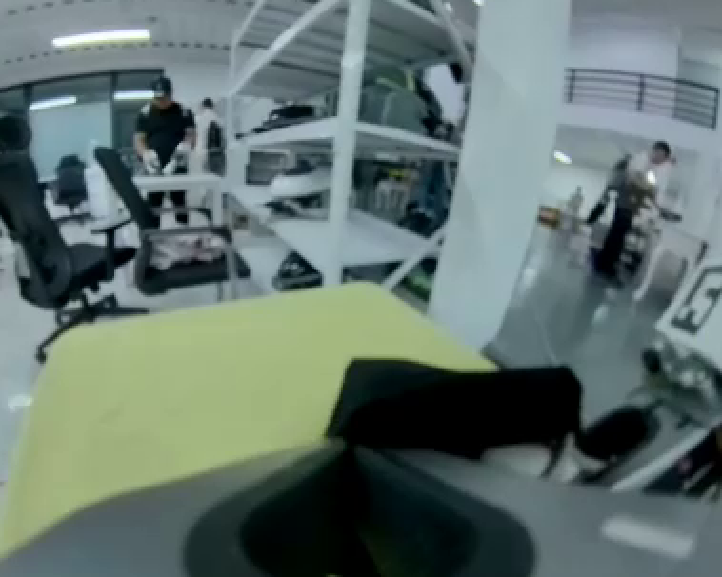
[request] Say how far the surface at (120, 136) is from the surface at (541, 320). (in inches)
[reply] Just about 244.4 inches.
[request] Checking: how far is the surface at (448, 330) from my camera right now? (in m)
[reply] Roughly 1.122 meters from the viewpoint.
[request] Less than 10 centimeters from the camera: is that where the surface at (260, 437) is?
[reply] No
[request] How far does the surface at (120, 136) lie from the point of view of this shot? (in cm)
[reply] I'd say 367.1 centimeters.
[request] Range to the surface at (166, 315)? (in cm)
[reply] 42.5 centimeters, roughly.
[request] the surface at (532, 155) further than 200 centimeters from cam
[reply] No
